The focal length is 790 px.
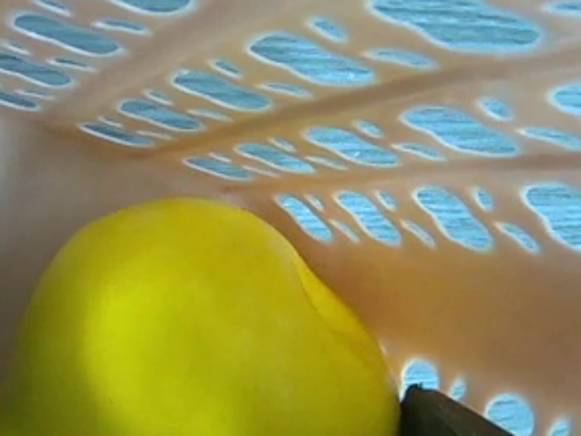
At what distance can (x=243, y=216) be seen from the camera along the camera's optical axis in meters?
0.14

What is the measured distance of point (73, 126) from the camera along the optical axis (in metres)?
0.15

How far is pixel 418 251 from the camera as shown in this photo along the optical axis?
14.8 centimetres

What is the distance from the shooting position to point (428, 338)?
0.15 metres

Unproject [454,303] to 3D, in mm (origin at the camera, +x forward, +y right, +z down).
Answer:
(143, 29, 15)

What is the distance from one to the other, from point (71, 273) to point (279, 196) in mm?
58

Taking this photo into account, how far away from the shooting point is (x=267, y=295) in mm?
129

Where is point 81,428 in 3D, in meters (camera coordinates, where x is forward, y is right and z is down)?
(0.119, -0.033, 0.033)

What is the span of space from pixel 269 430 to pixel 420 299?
0.144ft

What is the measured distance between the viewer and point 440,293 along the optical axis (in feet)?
0.48

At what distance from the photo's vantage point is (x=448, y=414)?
12.6cm

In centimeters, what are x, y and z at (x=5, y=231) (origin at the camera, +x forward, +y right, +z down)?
(16.2, -6.0, 0.3)

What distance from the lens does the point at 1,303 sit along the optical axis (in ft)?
0.53

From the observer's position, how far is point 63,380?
0.394 ft
